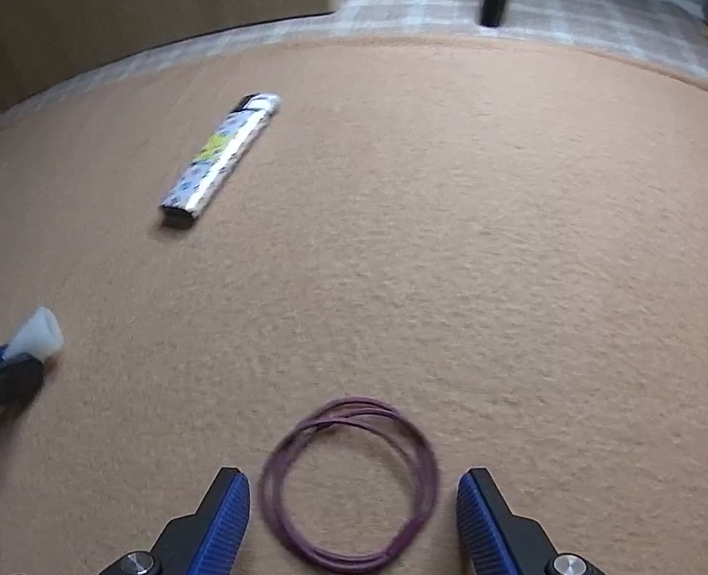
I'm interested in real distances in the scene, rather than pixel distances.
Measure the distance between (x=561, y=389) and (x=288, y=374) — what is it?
8.9cm

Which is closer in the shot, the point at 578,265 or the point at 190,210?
the point at 578,265

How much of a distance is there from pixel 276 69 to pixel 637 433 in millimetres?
264

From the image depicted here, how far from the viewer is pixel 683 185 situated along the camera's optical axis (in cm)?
15.5

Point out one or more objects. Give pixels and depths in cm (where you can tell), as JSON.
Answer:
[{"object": "purple rubber band", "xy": [343, 564]}, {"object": "patterned lighter", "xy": [221, 155], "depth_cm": 20.2}]

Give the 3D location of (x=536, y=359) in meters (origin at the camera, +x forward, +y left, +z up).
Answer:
(0.132, -0.058, -0.021)

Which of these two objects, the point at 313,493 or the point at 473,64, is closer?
the point at 313,493

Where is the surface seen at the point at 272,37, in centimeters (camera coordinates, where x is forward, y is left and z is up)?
(28.6, 5.8, 18.5)

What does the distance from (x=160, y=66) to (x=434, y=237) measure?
29.0 centimetres

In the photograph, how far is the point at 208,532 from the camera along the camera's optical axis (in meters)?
0.081

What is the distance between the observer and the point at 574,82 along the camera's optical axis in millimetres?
200

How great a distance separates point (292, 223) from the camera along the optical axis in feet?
0.592

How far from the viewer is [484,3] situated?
239 millimetres

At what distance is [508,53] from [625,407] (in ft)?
0.657

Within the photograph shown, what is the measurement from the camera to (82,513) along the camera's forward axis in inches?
5.26

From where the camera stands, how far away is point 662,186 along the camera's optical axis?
0.157m

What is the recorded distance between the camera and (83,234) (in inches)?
8.43

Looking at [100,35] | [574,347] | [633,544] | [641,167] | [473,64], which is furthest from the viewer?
[100,35]
